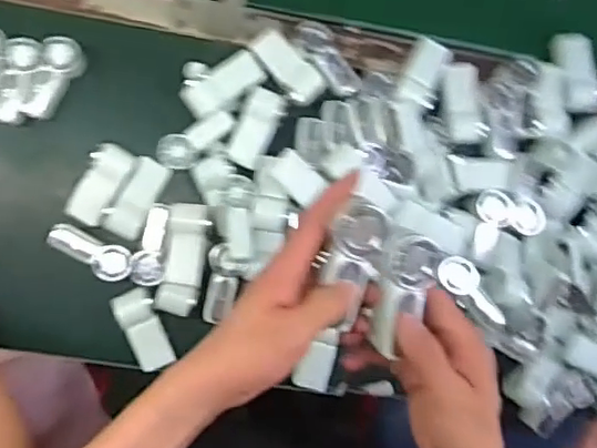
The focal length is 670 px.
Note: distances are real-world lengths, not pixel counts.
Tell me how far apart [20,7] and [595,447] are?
0.807 metres

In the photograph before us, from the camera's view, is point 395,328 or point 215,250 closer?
point 395,328

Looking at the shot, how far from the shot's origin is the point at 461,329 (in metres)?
0.474

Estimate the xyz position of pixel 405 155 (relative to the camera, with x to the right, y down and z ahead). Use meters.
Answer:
(0.121, -0.077, 0.760)

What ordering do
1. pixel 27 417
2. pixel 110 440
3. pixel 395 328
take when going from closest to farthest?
pixel 110 440 < pixel 395 328 < pixel 27 417

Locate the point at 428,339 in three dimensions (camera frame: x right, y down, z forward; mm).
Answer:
(90, 80, 468)

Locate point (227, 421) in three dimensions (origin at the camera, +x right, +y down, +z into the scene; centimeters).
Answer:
(-7.9, 21.9, 73.7)

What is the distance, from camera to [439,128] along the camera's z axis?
0.780m

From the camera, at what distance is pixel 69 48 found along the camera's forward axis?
2.398 ft

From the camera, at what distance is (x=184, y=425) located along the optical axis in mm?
436

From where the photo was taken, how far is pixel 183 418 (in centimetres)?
43.5

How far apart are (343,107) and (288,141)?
0.245ft

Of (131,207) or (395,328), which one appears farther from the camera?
(131,207)

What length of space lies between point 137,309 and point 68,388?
11.28 inches

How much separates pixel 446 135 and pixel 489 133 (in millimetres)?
56

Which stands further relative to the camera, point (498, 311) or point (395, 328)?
point (498, 311)

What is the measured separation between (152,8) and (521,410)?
65.7 centimetres

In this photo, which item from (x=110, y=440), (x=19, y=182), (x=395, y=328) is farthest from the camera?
(x=19, y=182)

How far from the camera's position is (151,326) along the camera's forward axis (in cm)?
75.4

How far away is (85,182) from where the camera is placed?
2.439 feet

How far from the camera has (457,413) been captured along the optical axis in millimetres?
457

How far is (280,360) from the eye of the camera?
1.454 feet

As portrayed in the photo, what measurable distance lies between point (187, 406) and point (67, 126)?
0.425 meters
